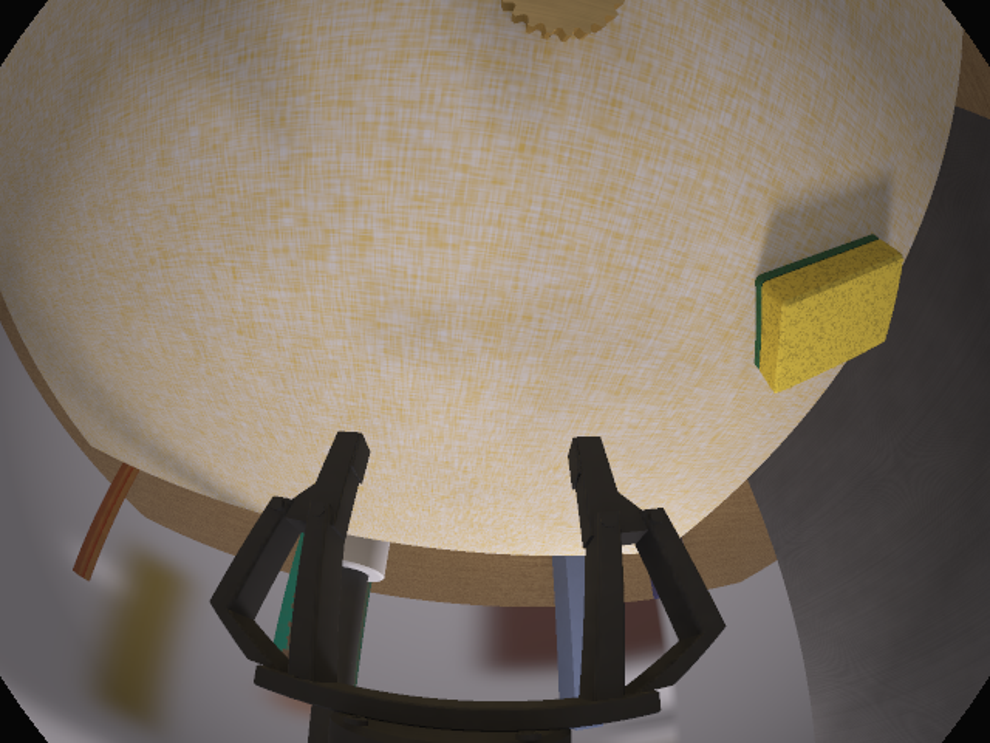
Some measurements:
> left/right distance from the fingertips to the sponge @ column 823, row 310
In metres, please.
Right 0.177 m.
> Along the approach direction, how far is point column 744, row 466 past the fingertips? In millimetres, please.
69 mm.
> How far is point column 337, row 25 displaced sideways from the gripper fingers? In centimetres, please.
Left 5.1 cm.
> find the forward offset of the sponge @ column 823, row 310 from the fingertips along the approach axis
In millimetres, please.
45 mm.
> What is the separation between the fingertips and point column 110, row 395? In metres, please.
0.412 m.
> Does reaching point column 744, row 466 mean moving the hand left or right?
Right.
